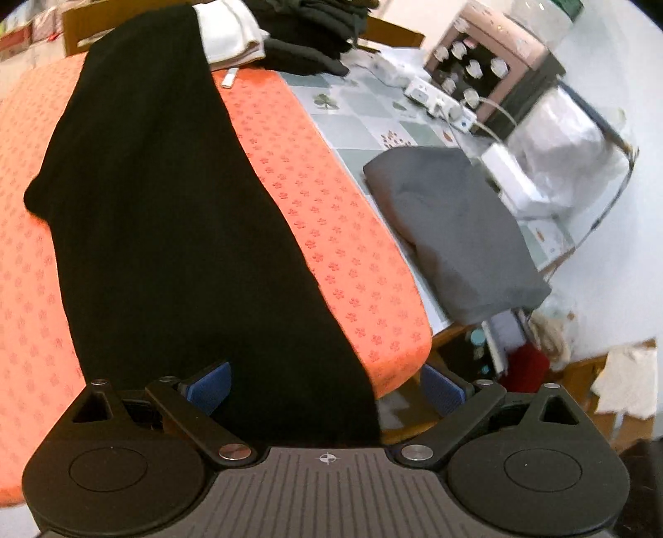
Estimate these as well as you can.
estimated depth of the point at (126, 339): 203 mm.
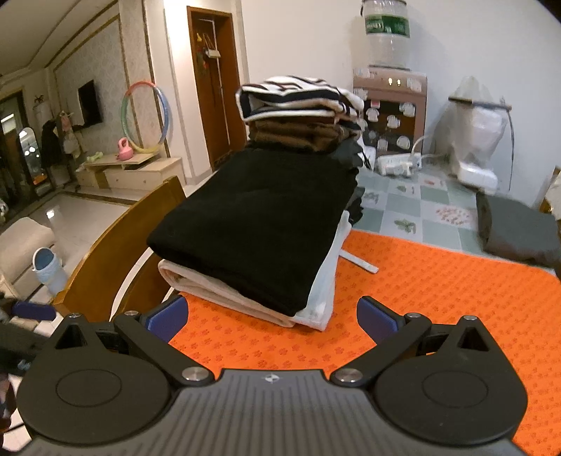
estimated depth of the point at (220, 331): 366 mm.
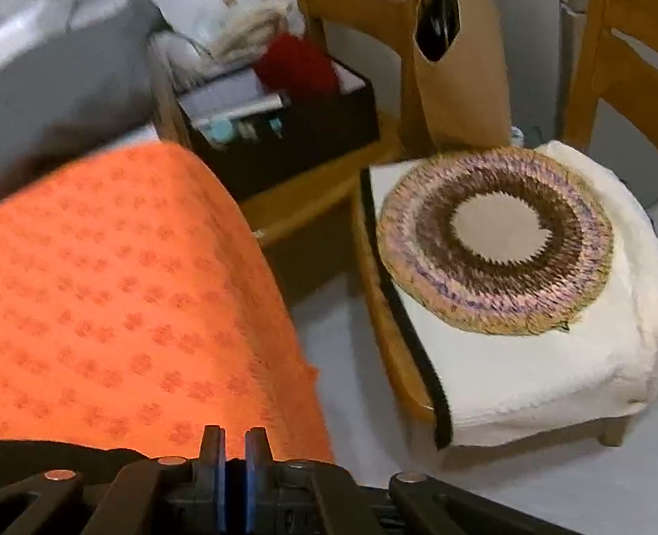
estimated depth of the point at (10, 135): 364 mm.
